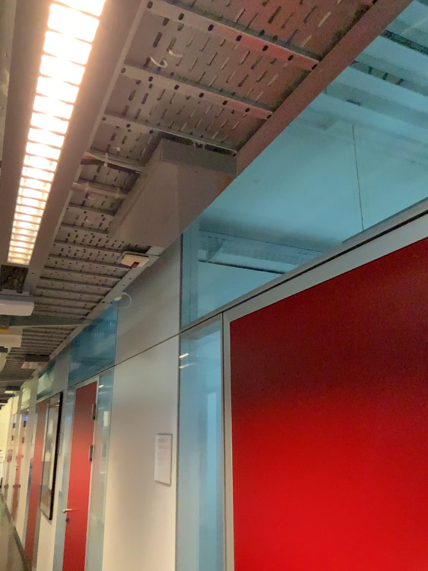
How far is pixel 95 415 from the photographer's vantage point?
4066 millimetres

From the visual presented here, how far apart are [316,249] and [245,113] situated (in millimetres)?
2618

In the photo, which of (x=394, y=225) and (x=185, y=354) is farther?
(x=185, y=354)

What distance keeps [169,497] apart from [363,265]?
1497 mm

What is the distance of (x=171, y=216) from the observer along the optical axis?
1.26m

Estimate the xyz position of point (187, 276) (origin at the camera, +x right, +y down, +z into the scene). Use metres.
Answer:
(-0.13, -0.01, 2.34)

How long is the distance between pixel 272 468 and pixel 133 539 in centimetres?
145

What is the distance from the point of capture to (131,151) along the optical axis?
3.58 feet

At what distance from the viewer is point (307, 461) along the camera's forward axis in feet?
4.11

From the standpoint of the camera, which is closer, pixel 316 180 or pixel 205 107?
pixel 205 107

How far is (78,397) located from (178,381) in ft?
7.97

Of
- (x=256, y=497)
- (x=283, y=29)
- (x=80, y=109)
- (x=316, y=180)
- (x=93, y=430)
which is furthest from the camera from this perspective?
(x=93, y=430)

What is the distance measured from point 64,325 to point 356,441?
2.12 meters

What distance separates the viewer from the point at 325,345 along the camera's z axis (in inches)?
49.5

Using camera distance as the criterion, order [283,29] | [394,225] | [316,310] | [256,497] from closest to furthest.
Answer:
[283,29] < [394,225] < [316,310] < [256,497]

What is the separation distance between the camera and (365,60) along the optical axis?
7.19ft

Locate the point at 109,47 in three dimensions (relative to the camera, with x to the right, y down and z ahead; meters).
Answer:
(-0.15, -0.34, 0.70)

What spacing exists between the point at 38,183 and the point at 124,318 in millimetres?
2182

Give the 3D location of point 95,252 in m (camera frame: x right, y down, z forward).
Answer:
(-0.42, -0.10, 1.69)

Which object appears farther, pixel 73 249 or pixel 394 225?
pixel 73 249

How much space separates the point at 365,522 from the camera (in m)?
1.05

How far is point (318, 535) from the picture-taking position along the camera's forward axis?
3.87 ft

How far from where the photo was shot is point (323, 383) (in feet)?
4.07
